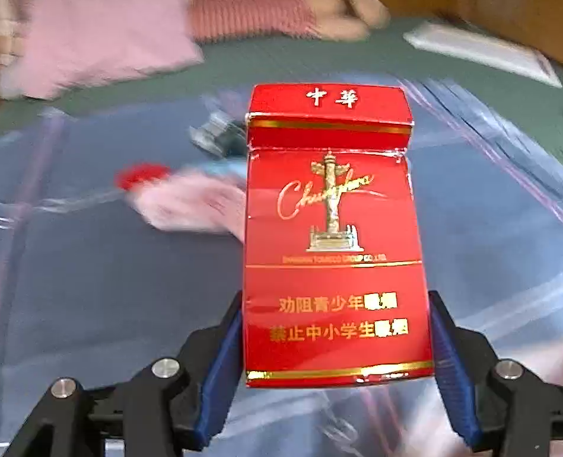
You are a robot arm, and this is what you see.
What is the depth value of the surface at (265, 173)?
A: 23 cm B: 6 cm C: 44 cm D: 12 cm
Answer: D
Range to the surface at (343, 189)?
A: 46 cm B: 23 cm C: 6 cm D: 12 cm
Answer: D
Give the depth of the surface at (323, 452) relative to the camera.
A: 15 cm B: 21 cm
Answer: B
Tell me how far into the scene the surface at (280, 405) sits, measured from the camera.
A: 23 cm B: 14 cm C: 40 cm D: 69 cm
Answer: A
How far off is the surface at (309, 209) from whoever took this picture?
A: 16 cm B: 12 cm
Answer: B
how far is it the surface at (510, 329) to the surface at (280, 405)
A: 7 cm B: 20 cm C: 12 cm
Answer: B
How far away does the surface at (510, 329) sit from the point where this was shot?
A: 155 cm B: 48 cm C: 86 cm D: 26 cm
Answer: D
